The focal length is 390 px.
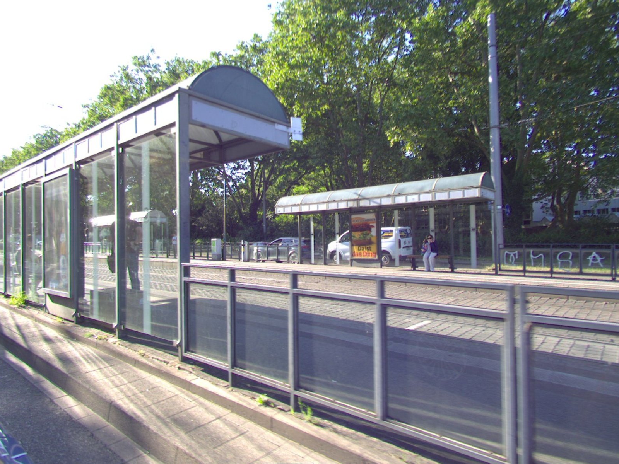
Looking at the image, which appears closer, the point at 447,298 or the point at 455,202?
the point at 447,298

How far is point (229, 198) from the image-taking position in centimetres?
4773

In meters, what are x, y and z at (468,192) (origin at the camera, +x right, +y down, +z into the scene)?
(4.67, -1.13, 11.58)

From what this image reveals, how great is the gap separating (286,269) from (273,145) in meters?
10.0

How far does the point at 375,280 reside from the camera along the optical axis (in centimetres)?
1221

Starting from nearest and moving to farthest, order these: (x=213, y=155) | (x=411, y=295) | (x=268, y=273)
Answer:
(x=213, y=155)
(x=411, y=295)
(x=268, y=273)

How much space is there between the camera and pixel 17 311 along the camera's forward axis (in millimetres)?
6566

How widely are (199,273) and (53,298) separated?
9.78 meters

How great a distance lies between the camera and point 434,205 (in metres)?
13.8

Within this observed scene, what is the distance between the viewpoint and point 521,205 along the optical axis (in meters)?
27.1

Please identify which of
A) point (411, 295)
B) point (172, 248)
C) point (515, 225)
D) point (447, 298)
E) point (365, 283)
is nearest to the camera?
point (172, 248)

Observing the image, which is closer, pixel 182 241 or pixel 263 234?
pixel 182 241

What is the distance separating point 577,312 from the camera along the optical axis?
7844 millimetres

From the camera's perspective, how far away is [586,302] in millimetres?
8801

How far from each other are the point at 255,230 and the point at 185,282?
24437 millimetres

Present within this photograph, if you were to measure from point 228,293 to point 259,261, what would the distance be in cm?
876

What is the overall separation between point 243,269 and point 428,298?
343 inches

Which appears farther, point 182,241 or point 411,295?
point 411,295

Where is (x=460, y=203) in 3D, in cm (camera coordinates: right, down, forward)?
(509, -94, 1328)

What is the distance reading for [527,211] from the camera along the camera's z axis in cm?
2653

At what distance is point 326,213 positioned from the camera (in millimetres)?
16914

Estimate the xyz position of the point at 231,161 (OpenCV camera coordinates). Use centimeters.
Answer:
(-115, -102, 565)

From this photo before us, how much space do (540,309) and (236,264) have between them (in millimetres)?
14034
